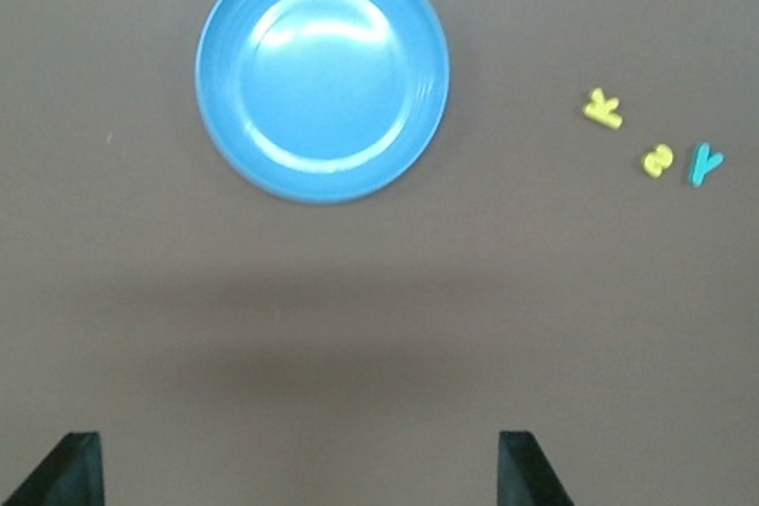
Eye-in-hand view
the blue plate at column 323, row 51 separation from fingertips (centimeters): 41
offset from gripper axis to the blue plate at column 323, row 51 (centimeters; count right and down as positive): [-1, -14]
